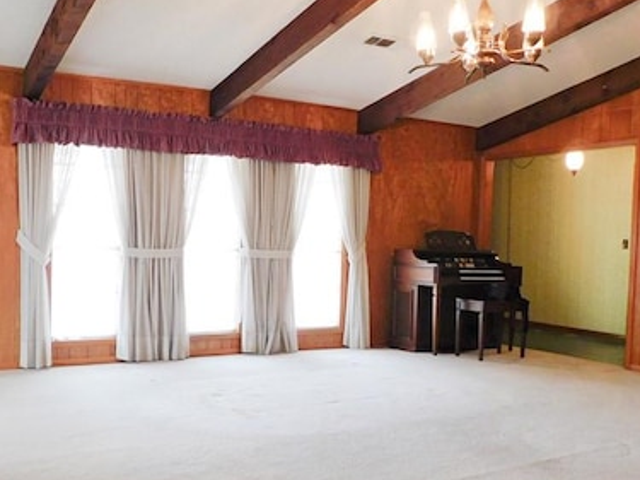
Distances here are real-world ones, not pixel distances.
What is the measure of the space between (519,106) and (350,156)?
187cm

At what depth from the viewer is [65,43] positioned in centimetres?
410

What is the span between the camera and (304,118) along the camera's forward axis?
6581mm

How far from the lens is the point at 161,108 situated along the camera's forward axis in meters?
5.78

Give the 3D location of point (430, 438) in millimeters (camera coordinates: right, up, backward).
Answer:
(613, -1110, -3769)

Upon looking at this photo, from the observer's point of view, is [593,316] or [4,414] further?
[593,316]

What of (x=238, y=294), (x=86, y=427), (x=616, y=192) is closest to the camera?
(x=86, y=427)

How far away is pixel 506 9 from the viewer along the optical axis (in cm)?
508

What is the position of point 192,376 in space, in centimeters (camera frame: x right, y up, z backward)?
(-100, -106, -510)

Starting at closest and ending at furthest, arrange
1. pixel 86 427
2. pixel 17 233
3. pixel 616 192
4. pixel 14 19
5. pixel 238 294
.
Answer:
pixel 86 427
pixel 14 19
pixel 17 233
pixel 238 294
pixel 616 192

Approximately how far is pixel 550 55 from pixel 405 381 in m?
3.10

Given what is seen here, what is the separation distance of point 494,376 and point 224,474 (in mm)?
3152

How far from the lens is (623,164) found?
8055mm

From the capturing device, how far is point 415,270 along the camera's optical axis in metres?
6.79

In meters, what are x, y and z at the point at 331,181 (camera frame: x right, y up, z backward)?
(0.11, 0.57, -6.72)

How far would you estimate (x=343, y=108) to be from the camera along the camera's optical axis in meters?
6.82

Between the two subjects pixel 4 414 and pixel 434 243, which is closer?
pixel 4 414

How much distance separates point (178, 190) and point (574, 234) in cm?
514

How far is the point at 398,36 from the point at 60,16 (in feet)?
8.48

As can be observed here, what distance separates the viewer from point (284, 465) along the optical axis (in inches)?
126

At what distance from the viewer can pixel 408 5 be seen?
491cm

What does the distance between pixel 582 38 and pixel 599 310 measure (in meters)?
3.68

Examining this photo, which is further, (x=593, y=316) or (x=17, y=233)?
(x=593, y=316)
